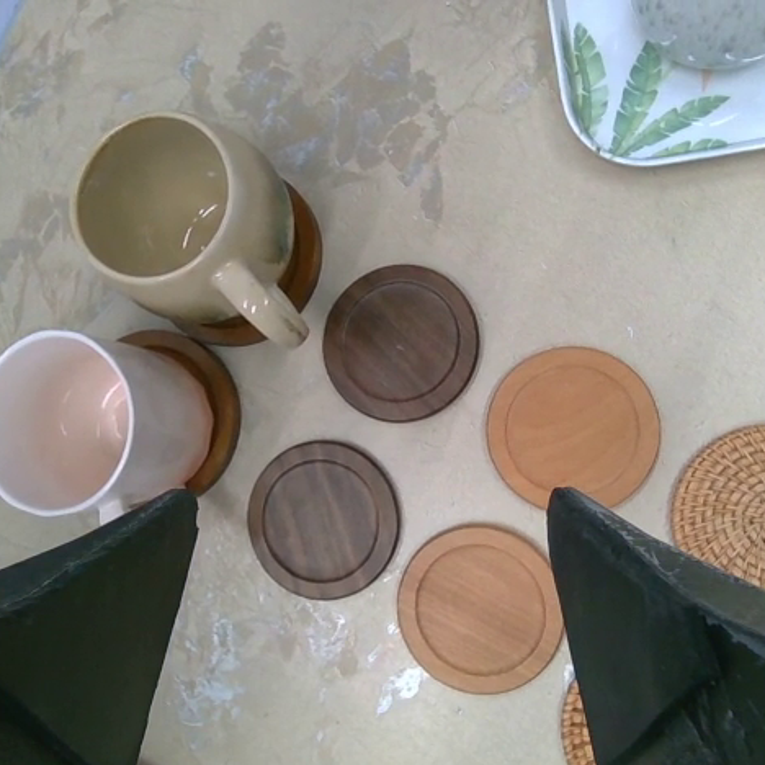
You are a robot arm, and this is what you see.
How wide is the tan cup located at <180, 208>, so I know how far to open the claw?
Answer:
104 mm
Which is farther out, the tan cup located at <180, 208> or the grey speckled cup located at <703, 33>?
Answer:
the tan cup
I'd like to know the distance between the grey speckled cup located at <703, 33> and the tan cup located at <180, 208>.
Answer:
282 mm
